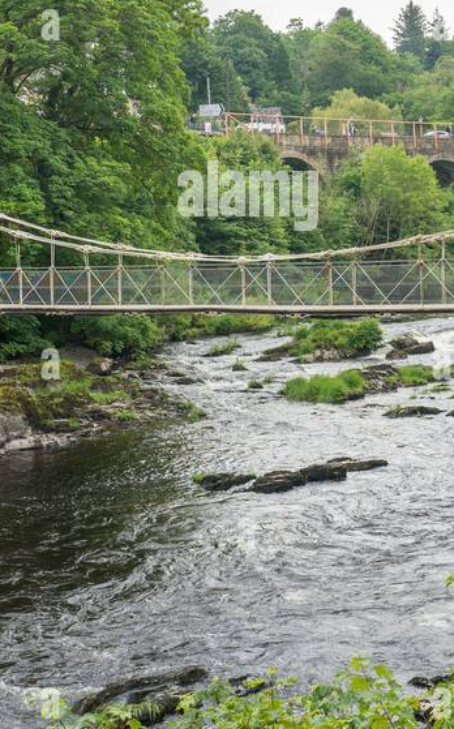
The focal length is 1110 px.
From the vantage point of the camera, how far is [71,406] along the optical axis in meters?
22.7

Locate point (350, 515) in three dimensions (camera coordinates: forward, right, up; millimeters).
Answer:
(14456, 1586, -1917)

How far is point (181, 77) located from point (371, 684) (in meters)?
25.5

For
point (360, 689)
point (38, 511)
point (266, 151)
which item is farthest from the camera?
point (266, 151)

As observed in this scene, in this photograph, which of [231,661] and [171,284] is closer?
[231,661]

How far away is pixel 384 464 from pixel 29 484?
552 cm

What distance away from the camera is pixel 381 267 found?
1983 centimetres

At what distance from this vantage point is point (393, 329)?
37.1 meters

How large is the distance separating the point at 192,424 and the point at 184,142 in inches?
373

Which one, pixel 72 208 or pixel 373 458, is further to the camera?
pixel 72 208

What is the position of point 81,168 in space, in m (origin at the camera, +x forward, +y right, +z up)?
(26.28, -3.48, 4.70)

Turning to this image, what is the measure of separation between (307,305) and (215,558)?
6.97 metres

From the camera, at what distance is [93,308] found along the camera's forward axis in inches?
822

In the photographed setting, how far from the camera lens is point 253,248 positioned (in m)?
41.2

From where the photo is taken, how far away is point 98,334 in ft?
92.3

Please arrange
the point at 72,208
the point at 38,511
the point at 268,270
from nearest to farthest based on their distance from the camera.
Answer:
the point at 38,511 → the point at 268,270 → the point at 72,208

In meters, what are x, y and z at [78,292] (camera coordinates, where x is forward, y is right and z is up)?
(21.96, -2.93, 1.44)

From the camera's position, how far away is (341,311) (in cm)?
1864

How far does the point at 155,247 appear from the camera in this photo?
28503 mm

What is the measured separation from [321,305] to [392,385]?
23.7 feet

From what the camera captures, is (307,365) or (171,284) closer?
(171,284)

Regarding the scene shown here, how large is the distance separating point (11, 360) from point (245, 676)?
1773 centimetres

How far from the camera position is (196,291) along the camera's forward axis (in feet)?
70.9
